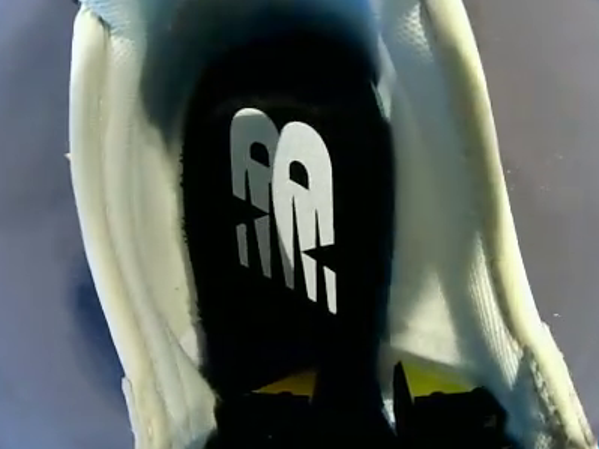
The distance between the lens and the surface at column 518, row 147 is 0.125 metres.
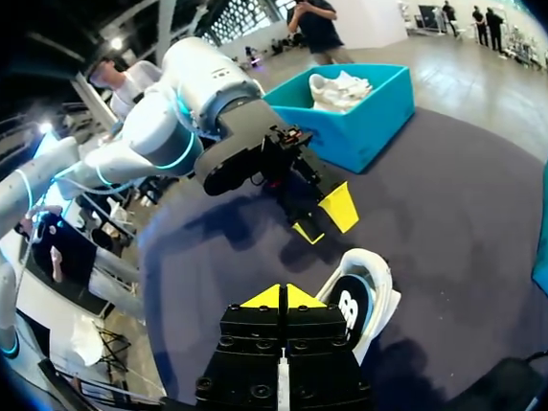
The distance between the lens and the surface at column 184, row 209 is 0.645 metres.
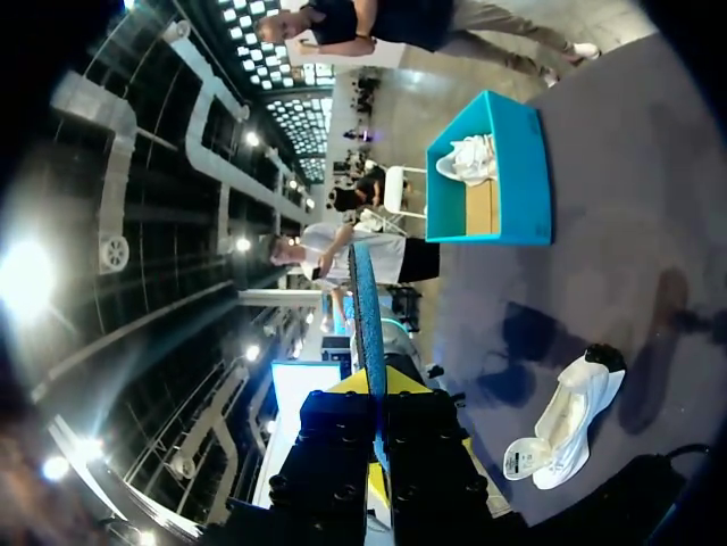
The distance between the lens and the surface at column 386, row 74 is 4.847 metres.
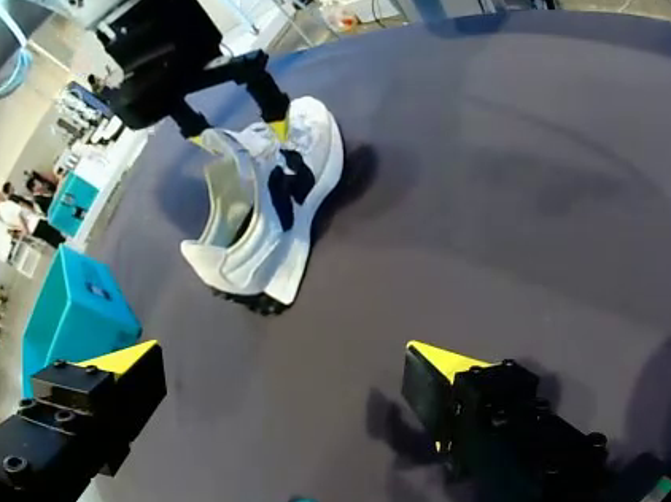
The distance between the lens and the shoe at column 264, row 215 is 0.326 metres.
